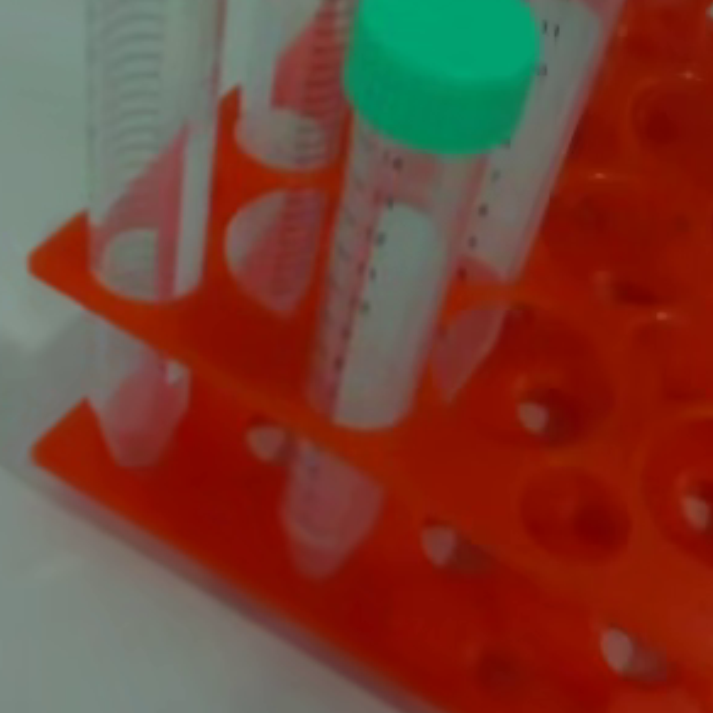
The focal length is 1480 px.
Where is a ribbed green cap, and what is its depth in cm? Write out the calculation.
Location: (443, 47)
Edges: (354, 30), (529, 83)
Size in pixels = √((529 - 354)² + (83 - 30)²) = 183 px
Physical size ≈ 1.7 cm
Distance = focal length · physical size / size in pixels = 1480 · 1.7 / 183 = 13.7 cm
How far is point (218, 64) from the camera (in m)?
0.174
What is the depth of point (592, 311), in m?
0.218
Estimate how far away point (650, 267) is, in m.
0.233
